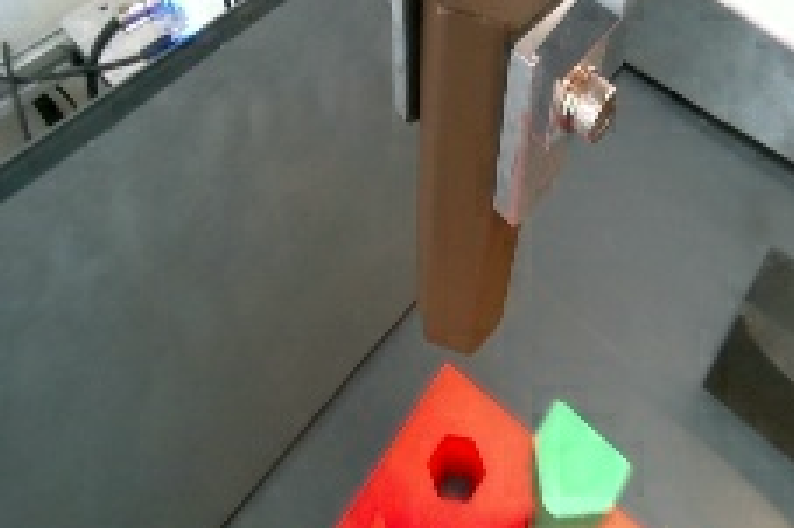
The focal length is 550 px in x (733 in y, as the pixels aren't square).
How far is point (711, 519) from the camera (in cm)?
38.1
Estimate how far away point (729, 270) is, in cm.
48.4
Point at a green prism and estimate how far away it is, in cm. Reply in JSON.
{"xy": [578, 477], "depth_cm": 24.3}
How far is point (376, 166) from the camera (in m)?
0.449
